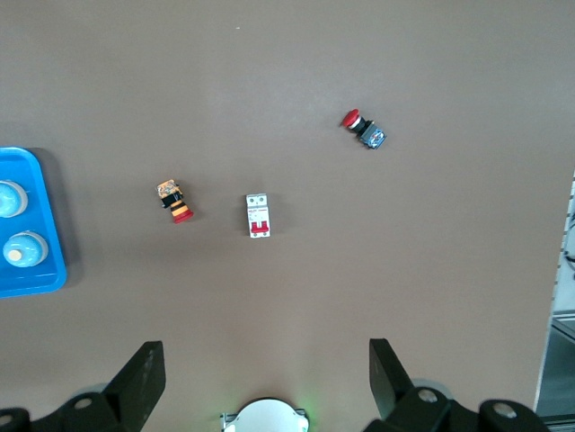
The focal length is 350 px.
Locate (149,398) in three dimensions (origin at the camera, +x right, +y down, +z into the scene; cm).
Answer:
(-5.4, 6.9, 13.2)

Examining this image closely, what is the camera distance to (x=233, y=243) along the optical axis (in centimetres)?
68.3

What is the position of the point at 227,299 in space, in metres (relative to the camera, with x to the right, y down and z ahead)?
(-0.126, 0.167, 0.709)

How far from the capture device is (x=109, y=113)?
1.984 ft

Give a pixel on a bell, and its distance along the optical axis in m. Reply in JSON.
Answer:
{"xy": [22, 249], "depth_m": 0.600}

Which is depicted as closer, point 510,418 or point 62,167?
point 510,418

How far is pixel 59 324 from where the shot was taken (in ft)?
2.240

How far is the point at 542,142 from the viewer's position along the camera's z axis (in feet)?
2.311

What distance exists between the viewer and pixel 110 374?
2.361 feet

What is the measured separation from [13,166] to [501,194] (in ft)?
3.064

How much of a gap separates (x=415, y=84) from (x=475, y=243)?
1.176 ft

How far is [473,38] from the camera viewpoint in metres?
0.642

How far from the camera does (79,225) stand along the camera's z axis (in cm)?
64.3

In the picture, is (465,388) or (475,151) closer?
(475,151)

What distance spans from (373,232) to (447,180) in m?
0.184

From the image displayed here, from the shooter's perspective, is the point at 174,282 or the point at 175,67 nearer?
the point at 175,67

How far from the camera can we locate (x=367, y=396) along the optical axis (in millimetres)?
803

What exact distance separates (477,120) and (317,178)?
33.7 centimetres

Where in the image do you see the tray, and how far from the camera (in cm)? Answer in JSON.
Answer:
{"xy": [48, 224], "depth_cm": 60.7}
